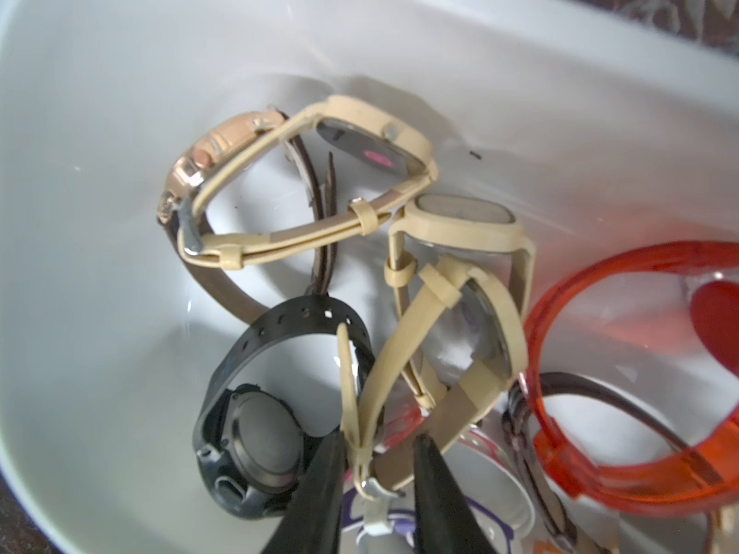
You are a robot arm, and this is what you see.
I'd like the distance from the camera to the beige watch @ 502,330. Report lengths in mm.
88

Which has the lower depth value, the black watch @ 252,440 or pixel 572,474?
pixel 572,474

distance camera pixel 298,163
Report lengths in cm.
10.2

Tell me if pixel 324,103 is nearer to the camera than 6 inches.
yes

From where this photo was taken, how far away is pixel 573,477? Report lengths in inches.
3.4

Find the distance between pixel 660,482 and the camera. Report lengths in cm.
8.8

